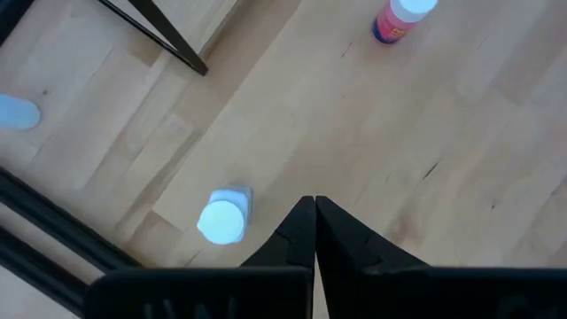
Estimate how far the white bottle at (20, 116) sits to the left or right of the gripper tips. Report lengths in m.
Left by 0.294 meters
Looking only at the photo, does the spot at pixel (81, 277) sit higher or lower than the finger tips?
Lower
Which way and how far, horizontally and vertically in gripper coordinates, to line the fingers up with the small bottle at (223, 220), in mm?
Left by 65 millimeters and down by 78 millimeters
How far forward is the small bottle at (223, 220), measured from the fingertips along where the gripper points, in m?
0.122 meters
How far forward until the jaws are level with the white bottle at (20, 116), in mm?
204 millimeters
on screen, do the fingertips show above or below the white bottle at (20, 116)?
Below
